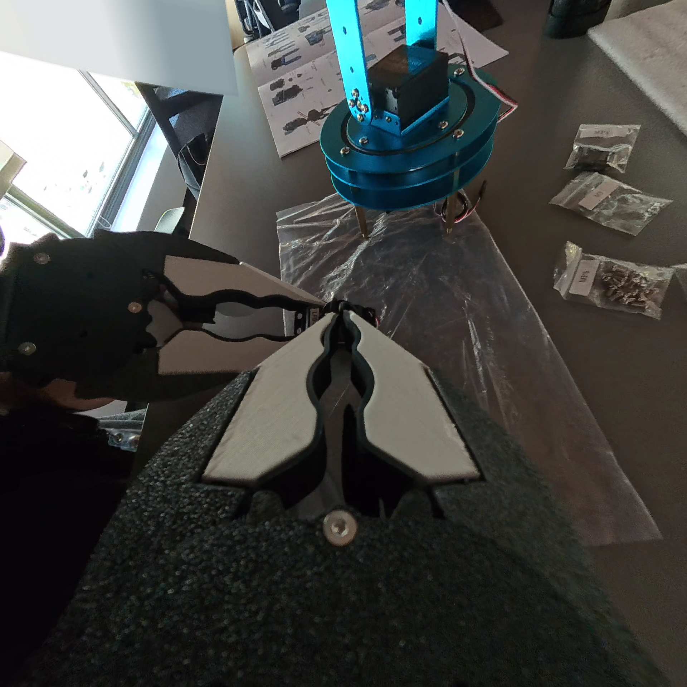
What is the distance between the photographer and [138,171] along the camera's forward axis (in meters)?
2.222

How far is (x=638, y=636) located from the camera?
11.9 centimetres

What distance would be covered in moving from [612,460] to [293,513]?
0.174 m

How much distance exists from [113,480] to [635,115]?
0.502 meters

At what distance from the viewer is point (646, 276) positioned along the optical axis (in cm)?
18.0

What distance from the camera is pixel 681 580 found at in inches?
4.85

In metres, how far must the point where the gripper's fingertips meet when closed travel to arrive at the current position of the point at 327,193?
0.206

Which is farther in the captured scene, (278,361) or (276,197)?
(276,197)

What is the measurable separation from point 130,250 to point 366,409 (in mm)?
158

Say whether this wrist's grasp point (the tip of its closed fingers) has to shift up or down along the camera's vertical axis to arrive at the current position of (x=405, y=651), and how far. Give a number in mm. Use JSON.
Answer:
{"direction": "down", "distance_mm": 56}

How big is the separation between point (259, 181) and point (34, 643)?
40.6 cm

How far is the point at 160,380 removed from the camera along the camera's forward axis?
149mm

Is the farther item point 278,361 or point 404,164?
point 404,164

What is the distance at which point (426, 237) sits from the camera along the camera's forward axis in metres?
0.241

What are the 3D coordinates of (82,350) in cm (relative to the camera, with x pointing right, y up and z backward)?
(-12.3, -0.3, -13.6)

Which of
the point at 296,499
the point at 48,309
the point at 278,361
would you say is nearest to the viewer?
the point at 296,499

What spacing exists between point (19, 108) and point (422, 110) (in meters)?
2.618

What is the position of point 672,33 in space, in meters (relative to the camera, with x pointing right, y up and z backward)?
(0.303, 0.286, -0.265)

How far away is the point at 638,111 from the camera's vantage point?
24.2 cm

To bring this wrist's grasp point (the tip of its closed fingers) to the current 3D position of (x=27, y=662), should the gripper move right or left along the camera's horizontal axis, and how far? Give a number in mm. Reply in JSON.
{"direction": "left", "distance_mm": 163}

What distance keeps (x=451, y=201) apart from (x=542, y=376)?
0.443 feet

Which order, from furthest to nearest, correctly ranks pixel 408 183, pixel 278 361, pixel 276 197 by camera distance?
pixel 276 197 → pixel 408 183 → pixel 278 361

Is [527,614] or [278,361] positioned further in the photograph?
[278,361]

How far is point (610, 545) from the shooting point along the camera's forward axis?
13.3 cm

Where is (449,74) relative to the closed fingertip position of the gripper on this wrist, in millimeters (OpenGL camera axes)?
(76, 176, -52)

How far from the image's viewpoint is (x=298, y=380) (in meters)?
0.091

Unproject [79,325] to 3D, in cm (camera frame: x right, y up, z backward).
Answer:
(-12.6, 0.9, -13.7)
